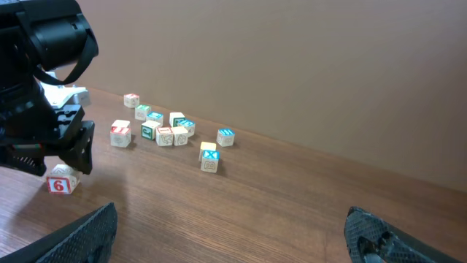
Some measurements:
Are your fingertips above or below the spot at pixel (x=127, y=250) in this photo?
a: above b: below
a
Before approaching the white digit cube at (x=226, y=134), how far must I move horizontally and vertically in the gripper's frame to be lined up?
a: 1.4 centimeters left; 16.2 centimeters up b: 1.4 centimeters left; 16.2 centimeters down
b
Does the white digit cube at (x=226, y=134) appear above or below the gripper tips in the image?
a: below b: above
b
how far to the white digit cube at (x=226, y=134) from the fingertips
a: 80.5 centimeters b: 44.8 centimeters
b
